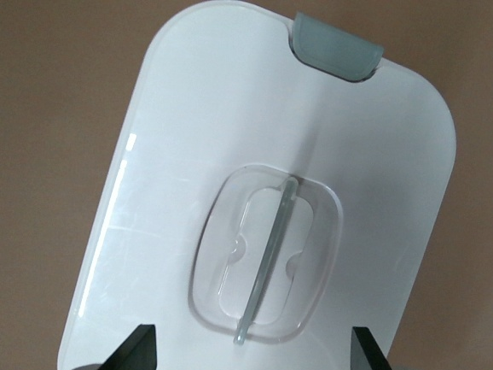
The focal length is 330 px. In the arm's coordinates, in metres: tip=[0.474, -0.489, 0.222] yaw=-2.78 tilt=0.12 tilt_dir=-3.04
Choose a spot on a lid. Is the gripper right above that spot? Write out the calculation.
Lid: at (170, 154)
Where the gripper would land: (248, 280)
Offset right in the image ≈ -0.051 m
Offset up in the image ≈ 0.092 m
Image right, in the arm's axes = (cos(yaw), sin(yaw)) = (cos(-2.78), sin(-2.78)) = (-0.935, -0.354)
Image up, in the arm's axes = (-sin(yaw), cos(yaw)) = (0.354, -0.935)
Move = offset right × image right + offset up × image up = -0.051 × (-0.935, -0.354) + 0.092 × (0.354, -0.935) = (0.080, -0.068) m
New position = tip + move = (0.474, -0.489) + (0.080, -0.068) = (0.554, -0.557) m
Length of the move = √(0.080² + (-0.068)²) = 0.105 m
Lined up (within 0.02 m)? 0.105 ≥ 0.02, so no
